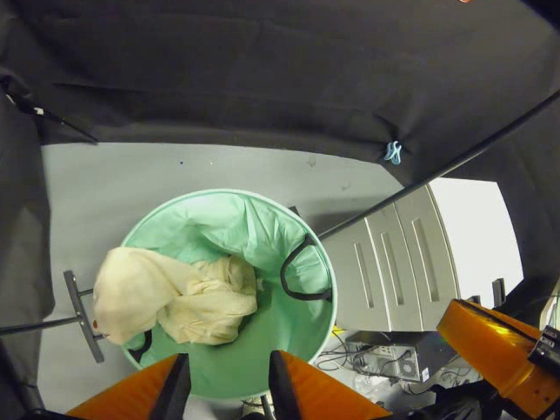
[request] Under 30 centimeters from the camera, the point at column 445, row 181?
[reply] Nope
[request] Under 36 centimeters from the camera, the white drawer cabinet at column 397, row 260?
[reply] Nope
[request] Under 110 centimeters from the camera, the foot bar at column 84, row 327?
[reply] Yep
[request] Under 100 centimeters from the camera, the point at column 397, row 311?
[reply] Yep
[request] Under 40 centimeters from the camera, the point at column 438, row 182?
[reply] Nope
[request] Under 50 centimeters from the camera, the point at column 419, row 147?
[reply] Nope
